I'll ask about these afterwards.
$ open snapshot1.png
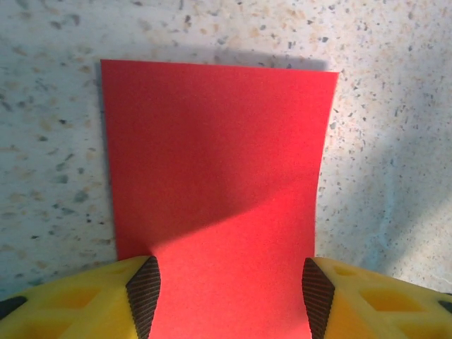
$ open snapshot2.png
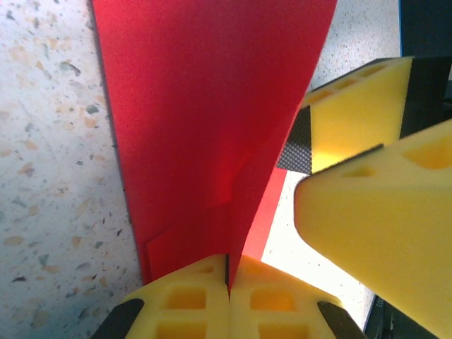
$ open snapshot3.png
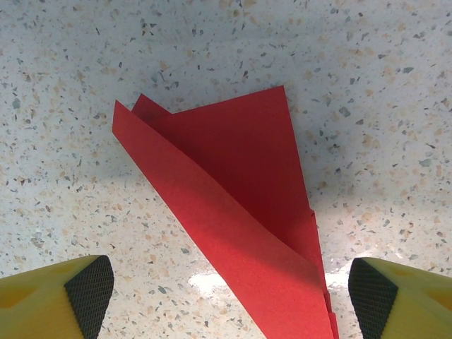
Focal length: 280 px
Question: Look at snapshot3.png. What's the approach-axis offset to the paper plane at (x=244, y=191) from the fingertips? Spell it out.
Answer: four centimetres

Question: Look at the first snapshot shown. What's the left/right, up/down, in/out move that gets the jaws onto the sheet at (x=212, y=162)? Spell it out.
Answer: left: one centimetre / up: three centimetres / forward: two centimetres

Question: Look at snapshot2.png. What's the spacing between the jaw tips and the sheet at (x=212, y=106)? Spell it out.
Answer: six centimetres

